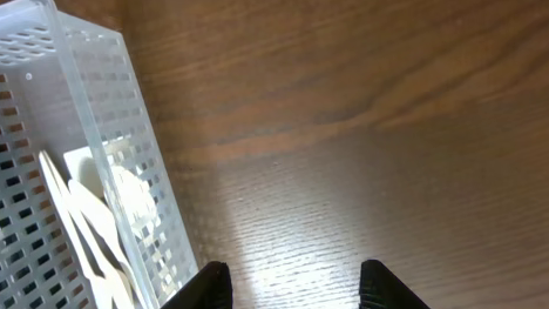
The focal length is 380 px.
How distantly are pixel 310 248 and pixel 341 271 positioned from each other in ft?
0.110

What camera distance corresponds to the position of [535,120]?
0.895 ft

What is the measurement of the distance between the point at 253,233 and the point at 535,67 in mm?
250

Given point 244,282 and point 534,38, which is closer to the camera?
point 534,38

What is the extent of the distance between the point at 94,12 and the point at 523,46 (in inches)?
12.85

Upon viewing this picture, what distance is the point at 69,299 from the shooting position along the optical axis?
327 mm

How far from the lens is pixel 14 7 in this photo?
0.716 feet

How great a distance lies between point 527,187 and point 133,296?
33.8 cm

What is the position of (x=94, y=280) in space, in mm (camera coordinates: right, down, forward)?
(-161, 112, 347)

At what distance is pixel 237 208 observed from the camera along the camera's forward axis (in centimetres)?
32.2

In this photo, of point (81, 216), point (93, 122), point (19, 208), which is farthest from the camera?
point (81, 216)

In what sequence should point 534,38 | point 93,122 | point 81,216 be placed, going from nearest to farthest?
1. point 93,122
2. point 534,38
3. point 81,216

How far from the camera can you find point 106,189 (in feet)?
0.751

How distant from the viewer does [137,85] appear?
31.0cm

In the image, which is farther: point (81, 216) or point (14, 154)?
point (81, 216)

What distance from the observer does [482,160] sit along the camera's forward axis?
0.284 meters

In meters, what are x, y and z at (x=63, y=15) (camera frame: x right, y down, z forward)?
(-0.124, -0.082, 0.226)

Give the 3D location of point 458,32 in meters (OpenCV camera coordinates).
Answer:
(0.133, -0.088, 0.269)

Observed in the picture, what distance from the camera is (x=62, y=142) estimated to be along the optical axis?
1.075 ft

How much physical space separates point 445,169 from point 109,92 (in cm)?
25.1

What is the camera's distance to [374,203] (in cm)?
30.4

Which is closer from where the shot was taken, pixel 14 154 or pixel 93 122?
pixel 93 122
